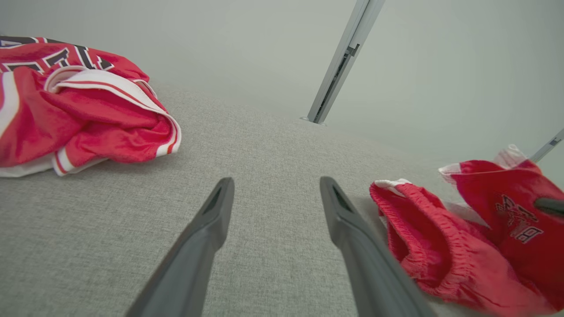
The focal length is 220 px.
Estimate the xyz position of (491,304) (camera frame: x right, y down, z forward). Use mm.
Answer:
(169, 110, 162)

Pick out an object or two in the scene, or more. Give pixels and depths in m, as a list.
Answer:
- shorts (441, 251): 0.175 m

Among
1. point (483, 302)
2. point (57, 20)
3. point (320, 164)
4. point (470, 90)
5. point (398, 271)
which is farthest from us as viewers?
point (470, 90)

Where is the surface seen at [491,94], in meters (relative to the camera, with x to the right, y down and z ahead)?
(0.733, -0.260, 0.718)

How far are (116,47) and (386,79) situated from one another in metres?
0.832

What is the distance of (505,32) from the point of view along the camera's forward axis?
1.967 ft

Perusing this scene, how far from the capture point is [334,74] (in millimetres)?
683

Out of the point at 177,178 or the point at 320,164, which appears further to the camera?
the point at 320,164

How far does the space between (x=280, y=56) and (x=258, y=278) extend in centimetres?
64.2

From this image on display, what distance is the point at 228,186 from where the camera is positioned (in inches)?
3.83

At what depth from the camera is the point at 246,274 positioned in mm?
153

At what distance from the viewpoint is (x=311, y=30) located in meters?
0.604

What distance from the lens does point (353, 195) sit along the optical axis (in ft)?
0.843

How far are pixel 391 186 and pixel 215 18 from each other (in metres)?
0.635

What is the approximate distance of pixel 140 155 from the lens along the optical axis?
0.174 meters

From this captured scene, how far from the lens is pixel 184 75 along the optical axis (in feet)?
2.184

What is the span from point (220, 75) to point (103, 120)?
57.3 cm
